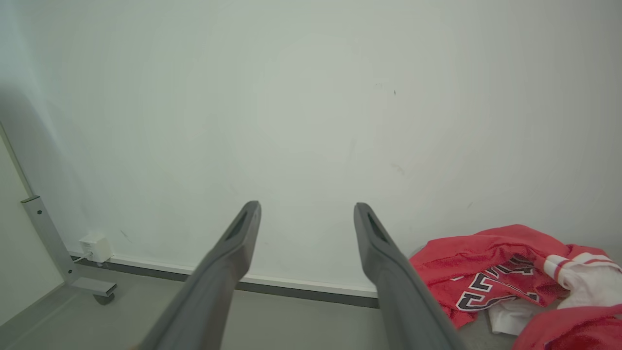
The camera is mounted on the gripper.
[request] I wonder if the point at (114, 273) is further away from the camera than the point at (147, 25). (yes/no)
[reply] yes
[request] Say the depth of the point at (518, 226). Use cm. Leave out the unit.
[reply] 31.2
[request] Please compare the point at (532, 306) and the point at (48, 53) and say which is nearer to the camera.
[reply] point at (532, 306)
[request] How far is the point at (490, 237) from me, looking through this camera, in cm? Leave out the unit.
[reply] 29.0
[request] How far off is the point at (383, 93) from whoever took this picture, in cm? Leave out the unit.
[reply] 48.6
[request] what's the real distance the point at (490, 237) to the point at (114, 273)
Use cm. Leave out the unit.
[reply] 120.9
